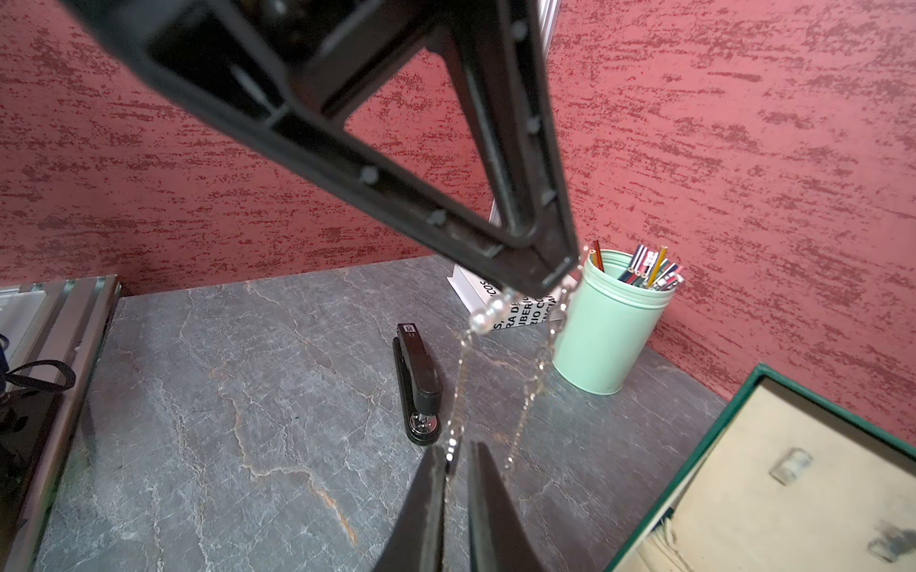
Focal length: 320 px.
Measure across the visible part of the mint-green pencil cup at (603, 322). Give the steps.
Real size: about 15.0 cm
Edge pixels: (570, 382), (626, 284)
Size in the image = sqrt((626 - 570)^2 + (382 - 284)^2) = 113 px
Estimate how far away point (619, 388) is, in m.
0.442
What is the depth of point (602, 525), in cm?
29.9
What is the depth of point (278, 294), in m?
0.497
